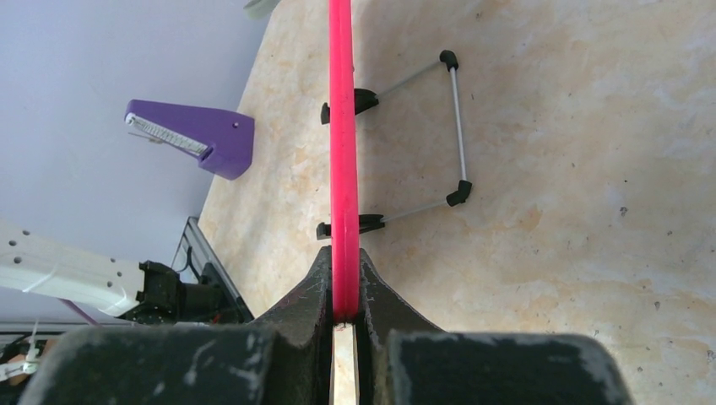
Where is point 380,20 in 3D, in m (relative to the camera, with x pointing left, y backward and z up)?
(-0.028, -0.457, 0.232)

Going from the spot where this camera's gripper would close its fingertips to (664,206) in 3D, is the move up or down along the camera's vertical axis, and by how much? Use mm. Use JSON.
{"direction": "up", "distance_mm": 20}

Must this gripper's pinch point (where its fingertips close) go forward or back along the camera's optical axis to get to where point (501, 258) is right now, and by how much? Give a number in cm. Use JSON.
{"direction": "forward", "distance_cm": 12.6}

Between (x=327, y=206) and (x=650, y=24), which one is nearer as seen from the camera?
(x=650, y=24)

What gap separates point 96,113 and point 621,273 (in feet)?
2.753

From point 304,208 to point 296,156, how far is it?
0.301 ft

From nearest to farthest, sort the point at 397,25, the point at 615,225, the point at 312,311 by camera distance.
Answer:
the point at 312,311
the point at 615,225
the point at 397,25

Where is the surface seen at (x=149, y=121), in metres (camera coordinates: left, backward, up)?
(0.334, -0.580, 0.135)

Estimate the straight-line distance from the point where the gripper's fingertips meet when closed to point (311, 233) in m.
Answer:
0.325

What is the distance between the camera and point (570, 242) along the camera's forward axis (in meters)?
0.241

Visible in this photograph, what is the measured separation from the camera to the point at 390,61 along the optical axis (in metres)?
0.426

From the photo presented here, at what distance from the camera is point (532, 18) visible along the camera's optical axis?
299 millimetres

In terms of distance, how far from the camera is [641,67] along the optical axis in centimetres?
23.2

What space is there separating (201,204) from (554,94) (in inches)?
31.20

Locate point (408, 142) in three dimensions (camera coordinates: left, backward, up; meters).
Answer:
(-0.051, -0.375, 0.065)

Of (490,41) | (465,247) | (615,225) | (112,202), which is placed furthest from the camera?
(112,202)

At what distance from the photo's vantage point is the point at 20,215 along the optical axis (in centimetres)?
67.6

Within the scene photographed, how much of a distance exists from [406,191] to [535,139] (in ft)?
0.420

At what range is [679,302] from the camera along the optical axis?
19.5 cm

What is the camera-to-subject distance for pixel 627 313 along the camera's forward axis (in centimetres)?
21.1

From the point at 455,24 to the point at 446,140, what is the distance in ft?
0.402

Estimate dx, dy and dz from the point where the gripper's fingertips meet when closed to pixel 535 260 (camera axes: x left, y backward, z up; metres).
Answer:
(-0.129, -0.107, -0.018)

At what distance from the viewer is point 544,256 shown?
0.828ft

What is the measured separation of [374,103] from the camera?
427 millimetres

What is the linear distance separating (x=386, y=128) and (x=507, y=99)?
0.458ft

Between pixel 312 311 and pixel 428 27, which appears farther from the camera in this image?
pixel 428 27
